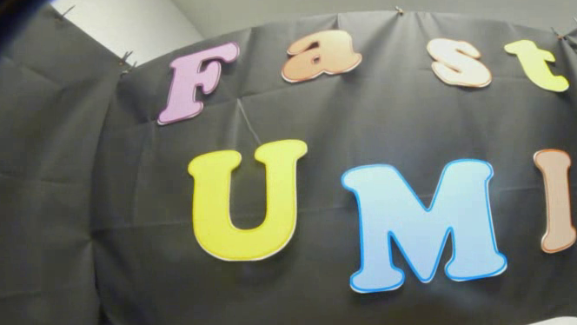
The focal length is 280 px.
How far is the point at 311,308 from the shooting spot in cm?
60.4

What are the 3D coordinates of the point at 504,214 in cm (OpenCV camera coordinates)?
(48.7, 11.2, 48.5)

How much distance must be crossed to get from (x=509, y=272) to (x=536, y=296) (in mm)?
111

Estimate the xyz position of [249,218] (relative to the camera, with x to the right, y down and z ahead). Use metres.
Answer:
(-0.105, 0.162, 0.721)

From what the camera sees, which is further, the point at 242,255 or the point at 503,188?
the point at 242,255

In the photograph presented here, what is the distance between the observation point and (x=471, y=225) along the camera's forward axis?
0.521 meters

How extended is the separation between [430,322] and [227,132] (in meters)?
0.836

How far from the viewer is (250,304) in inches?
25.09

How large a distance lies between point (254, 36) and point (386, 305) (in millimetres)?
1106

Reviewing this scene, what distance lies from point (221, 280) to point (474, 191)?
70.0 cm

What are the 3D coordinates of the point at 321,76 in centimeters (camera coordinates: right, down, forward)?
(8.7, -30.7, 82.9)

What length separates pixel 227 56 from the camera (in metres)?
0.964

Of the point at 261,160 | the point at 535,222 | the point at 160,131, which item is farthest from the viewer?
the point at 160,131

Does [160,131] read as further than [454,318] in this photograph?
Yes

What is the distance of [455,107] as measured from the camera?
614 mm

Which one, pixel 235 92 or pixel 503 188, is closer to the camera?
pixel 503 188

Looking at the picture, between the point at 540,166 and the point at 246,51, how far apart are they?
3.265ft

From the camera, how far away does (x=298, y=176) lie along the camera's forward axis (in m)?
0.736

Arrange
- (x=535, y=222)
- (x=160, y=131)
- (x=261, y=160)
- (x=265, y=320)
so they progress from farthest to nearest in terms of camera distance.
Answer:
(x=160, y=131)
(x=261, y=160)
(x=265, y=320)
(x=535, y=222)

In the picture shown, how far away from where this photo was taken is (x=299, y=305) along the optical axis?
2.010ft

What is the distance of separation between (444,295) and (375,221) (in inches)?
10.79

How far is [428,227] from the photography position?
22.43 inches

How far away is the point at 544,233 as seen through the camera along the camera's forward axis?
425mm
